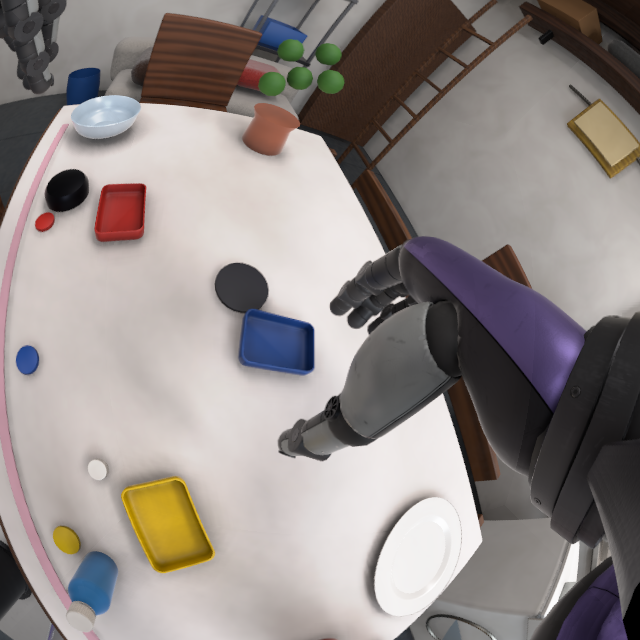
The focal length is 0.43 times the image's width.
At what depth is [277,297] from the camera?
0.436 metres

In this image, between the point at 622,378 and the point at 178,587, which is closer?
the point at 622,378

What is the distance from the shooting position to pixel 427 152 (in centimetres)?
225.1

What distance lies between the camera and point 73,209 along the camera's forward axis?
0.287m

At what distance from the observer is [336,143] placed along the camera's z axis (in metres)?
2.551

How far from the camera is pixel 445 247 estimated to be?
0.153 metres

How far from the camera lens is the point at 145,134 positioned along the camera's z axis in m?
0.415

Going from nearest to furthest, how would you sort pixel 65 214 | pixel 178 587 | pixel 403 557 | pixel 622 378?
pixel 622 378
pixel 178 587
pixel 65 214
pixel 403 557

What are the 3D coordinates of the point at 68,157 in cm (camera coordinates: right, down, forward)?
(-48.5, -31.3, 29.8)

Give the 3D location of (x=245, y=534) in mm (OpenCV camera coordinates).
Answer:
(-94, 270, 261)

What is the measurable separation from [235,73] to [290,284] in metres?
1.234

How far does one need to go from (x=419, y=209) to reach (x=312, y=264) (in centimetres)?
242.6

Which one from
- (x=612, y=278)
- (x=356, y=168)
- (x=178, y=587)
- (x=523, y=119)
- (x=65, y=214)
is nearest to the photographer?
(x=178, y=587)

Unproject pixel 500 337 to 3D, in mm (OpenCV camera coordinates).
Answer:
(66, 6, 86)

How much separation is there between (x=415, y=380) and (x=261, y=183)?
1.794 ft

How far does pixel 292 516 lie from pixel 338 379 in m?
0.225

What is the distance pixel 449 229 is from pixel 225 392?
2.509 meters

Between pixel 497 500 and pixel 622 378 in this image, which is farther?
pixel 497 500

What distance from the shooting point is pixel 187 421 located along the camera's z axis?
0.954 feet

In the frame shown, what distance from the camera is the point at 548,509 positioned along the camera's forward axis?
0.177 feet

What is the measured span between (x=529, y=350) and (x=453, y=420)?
6.549 feet

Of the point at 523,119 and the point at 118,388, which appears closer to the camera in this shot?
the point at 118,388

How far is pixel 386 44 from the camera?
58.43 inches
